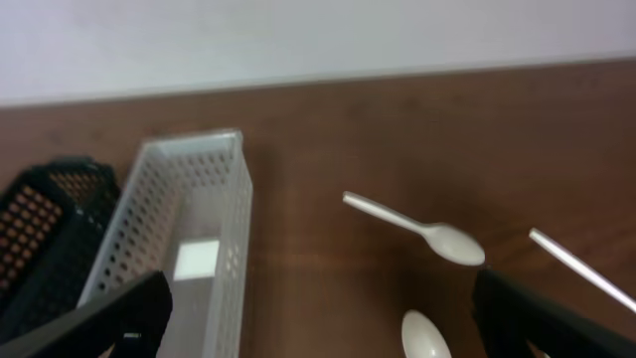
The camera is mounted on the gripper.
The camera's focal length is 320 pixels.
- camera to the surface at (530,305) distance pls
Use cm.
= 7.1
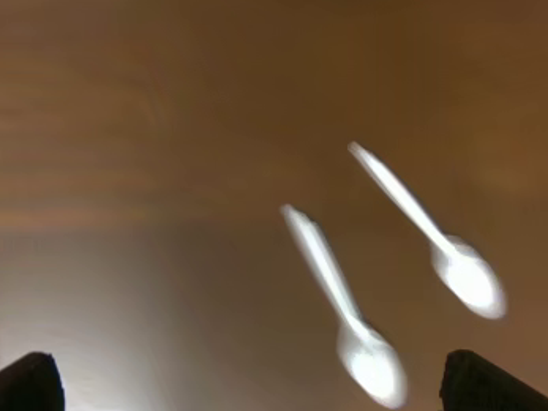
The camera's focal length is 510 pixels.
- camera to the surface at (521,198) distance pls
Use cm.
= 43.7
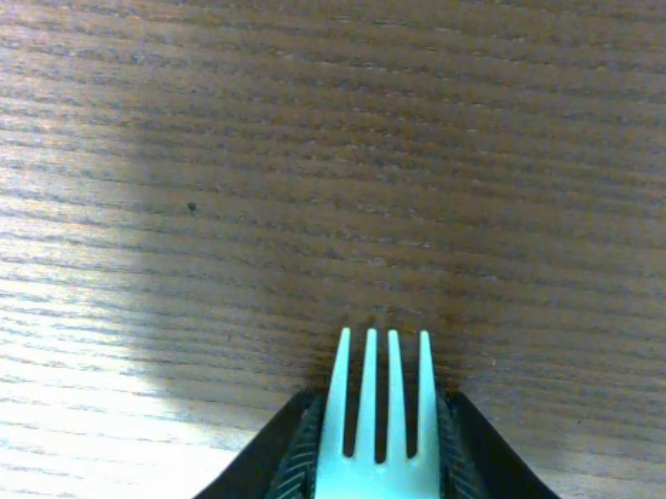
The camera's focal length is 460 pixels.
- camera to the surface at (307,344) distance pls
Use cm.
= 9.4
